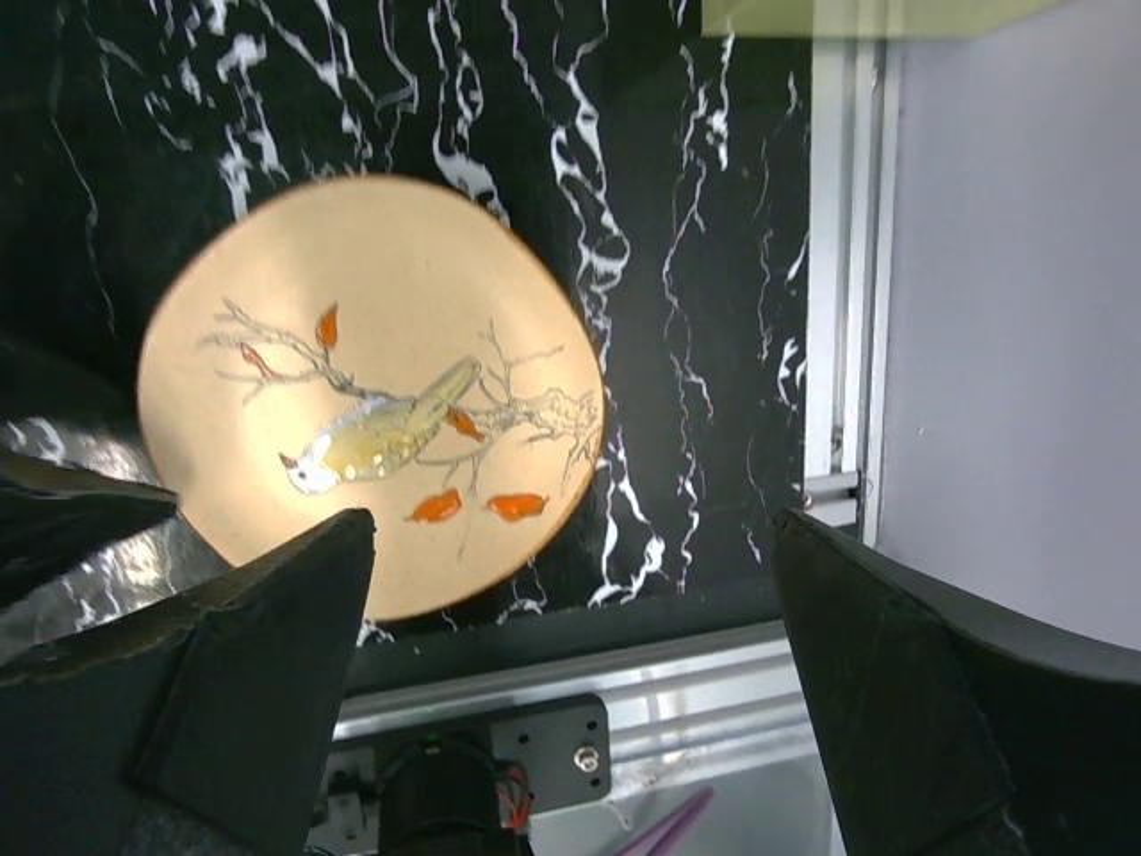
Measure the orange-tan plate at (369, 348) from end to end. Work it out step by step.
Physical span ≈ 19.9 cm
Edge pixels: (214, 241), (528, 555)
Span in the image = √((528 − 214)² + (555 − 241)²) = 444 px
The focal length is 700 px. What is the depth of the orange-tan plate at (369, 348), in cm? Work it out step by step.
Distance = focal length × physical span / span in the image = 700 × 19.9 / 444 = 31.4 cm
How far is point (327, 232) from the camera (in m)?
0.300
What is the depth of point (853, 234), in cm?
39.1
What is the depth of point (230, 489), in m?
0.318
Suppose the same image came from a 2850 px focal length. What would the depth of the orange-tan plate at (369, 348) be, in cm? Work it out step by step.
Distance = focal length × physical span / span in the image = 2850 × 19.9 / 444 = 127.7 cm
